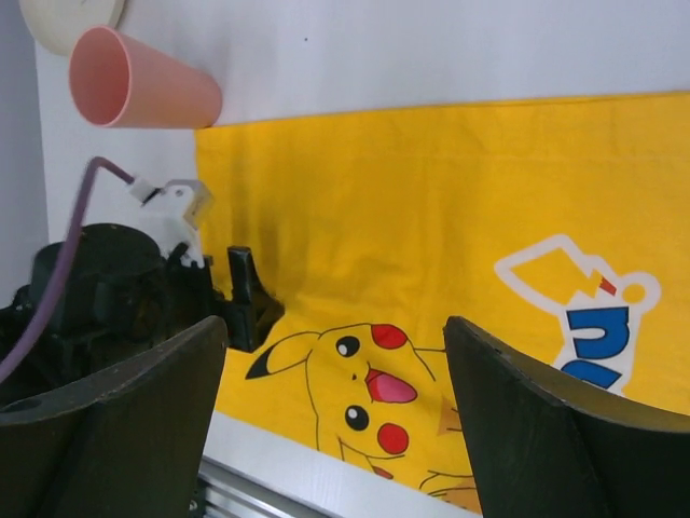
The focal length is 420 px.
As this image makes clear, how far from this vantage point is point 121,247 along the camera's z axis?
0.901 ft

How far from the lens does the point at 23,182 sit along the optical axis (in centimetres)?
66.7

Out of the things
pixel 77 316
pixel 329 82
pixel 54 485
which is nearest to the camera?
pixel 54 485

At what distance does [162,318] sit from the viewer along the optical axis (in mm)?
333

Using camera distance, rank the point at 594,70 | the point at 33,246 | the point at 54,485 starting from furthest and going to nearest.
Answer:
the point at 33,246, the point at 594,70, the point at 54,485

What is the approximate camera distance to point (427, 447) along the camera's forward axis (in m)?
0.43

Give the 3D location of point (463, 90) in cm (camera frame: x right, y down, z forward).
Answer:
(10.1, -14.7, 35.8)

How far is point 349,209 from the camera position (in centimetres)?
42.1

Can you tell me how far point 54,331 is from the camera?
0.26 m

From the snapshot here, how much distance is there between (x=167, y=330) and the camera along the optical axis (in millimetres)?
340

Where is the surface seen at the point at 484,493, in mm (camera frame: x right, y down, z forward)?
(37, 60, 109)

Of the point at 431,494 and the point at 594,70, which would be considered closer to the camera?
the point at 594,70

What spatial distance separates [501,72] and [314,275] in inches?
10.16

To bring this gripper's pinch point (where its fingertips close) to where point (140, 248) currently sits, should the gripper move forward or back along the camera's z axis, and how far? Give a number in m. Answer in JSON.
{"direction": "forward", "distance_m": 0.133}

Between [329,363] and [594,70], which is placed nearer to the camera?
[594,70]

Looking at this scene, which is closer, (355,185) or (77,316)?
(77,316)

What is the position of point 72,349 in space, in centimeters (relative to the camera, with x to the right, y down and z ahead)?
(-17.4, 5.5, 26.8)

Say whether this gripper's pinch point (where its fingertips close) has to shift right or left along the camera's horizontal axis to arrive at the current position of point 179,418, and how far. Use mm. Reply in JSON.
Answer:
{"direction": "left", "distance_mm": 38}

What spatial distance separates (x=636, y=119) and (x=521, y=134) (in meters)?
0.08

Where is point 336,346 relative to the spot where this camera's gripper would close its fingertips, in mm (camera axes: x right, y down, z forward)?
(-5, 70, 304)

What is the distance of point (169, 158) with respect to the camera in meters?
0.52

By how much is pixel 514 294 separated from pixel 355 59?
260mm

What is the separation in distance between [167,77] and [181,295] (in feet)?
0.67

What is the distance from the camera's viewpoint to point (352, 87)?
1.317 ft

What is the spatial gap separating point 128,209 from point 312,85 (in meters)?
0.32

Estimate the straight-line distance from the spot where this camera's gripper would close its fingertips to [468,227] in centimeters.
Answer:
25.7

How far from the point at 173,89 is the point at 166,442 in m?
0.39
